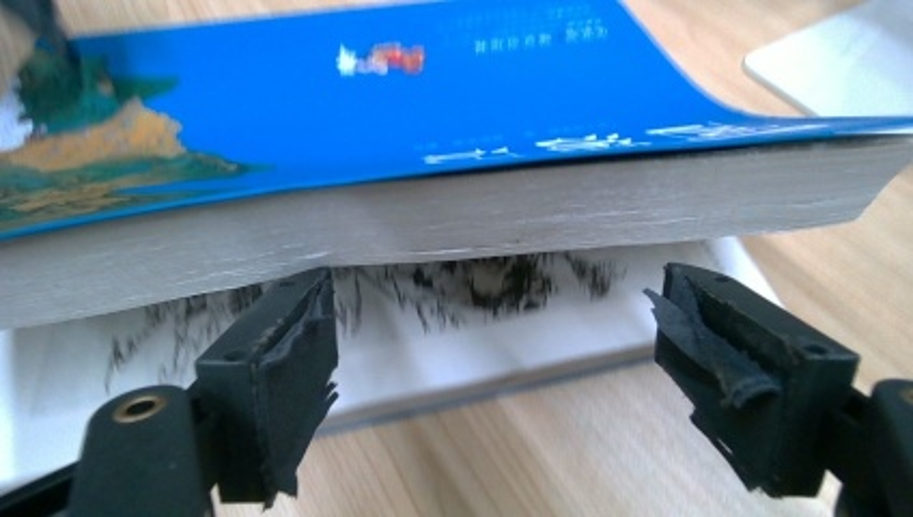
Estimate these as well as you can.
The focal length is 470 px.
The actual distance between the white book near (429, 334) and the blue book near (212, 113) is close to 106 millimetres.
